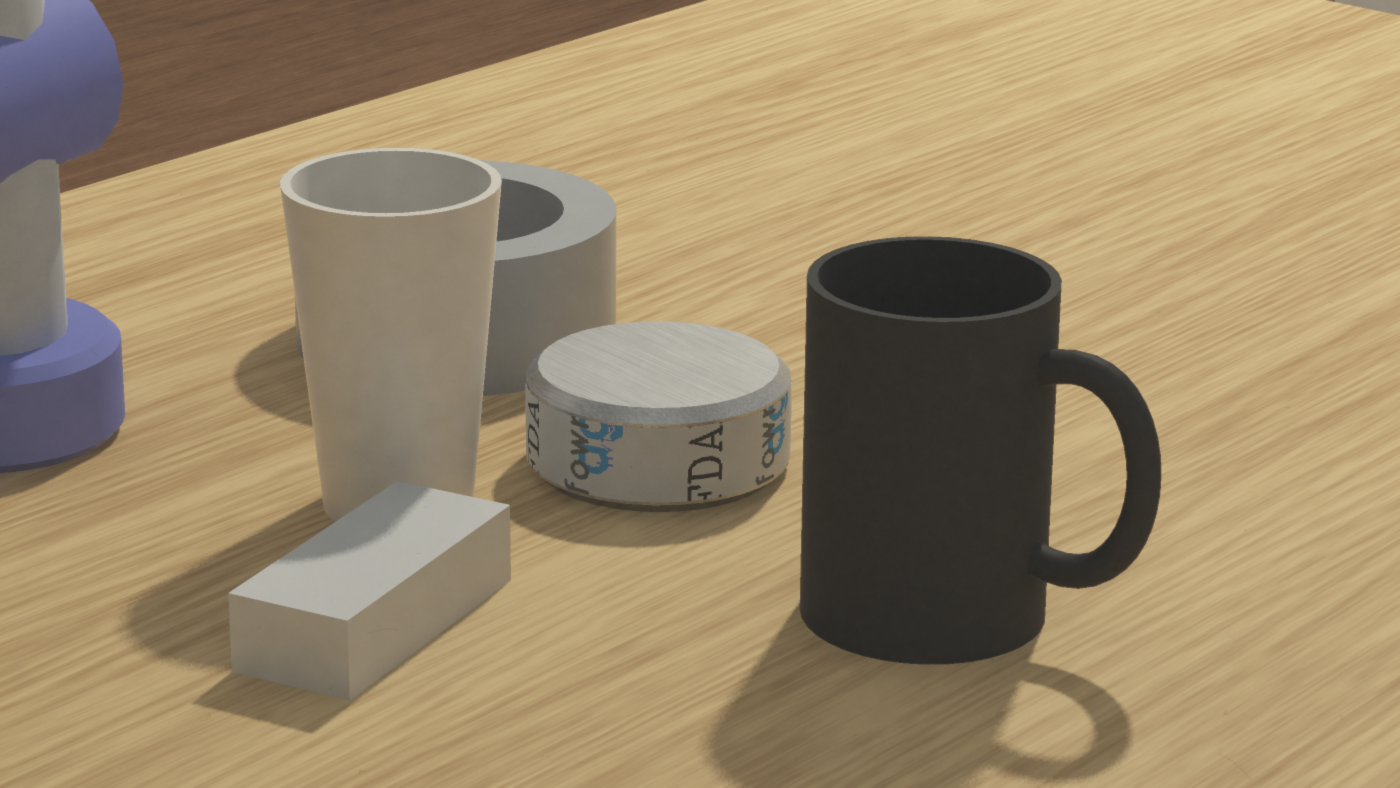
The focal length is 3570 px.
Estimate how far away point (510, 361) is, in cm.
120.3
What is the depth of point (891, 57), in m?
1.59
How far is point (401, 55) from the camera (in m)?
3.82
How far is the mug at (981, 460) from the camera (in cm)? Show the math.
Physical span ~ 12.2 cm
Edges: (977, 660), (986, 242)
Apparent span = sqrt((986 - 977)**2 + (660 - 242)**2) = 418 px
Depth = focal length * physical span / apparent span = 3570 * 12.2 / 418 = 104.2 cm
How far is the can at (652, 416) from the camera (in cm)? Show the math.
Physical span ~ 8.3 cm
Edges: (526, 416), (790, 416)
Apparent span = 790 - 526 = 264 px
Depth = focal length * physical span / apparent span = 3570 * 8.3 / 264 = 112.2 cm
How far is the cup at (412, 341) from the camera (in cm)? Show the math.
Physical span ~ 10.8 cm
Edges: (386, 148), (432, 488)
Apparent span = sqrt((432 - 386)**2 + (488 - 148)**2) = 343 px
Depth = focal length * physical span / apparent span = 3570 * 10.8 / 343 = 112.4 cm
